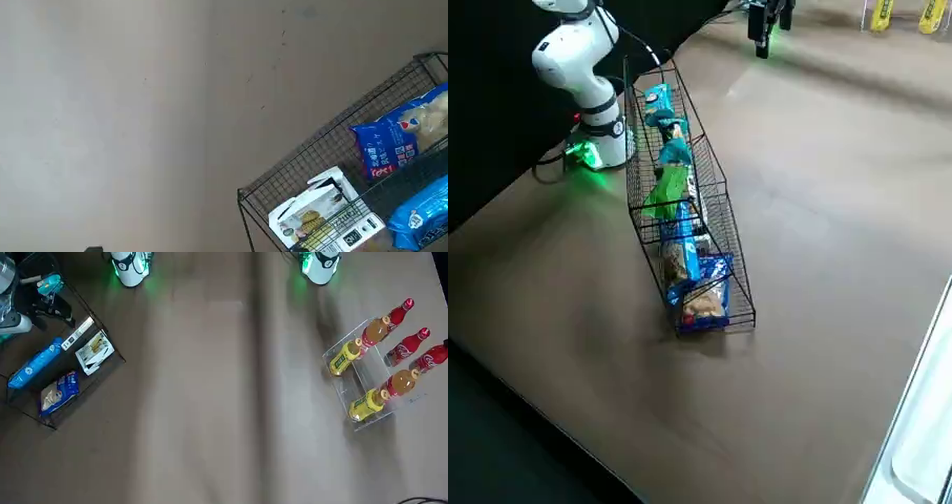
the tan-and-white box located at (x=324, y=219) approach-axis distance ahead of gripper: 14.9 inches
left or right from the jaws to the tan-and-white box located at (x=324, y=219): right
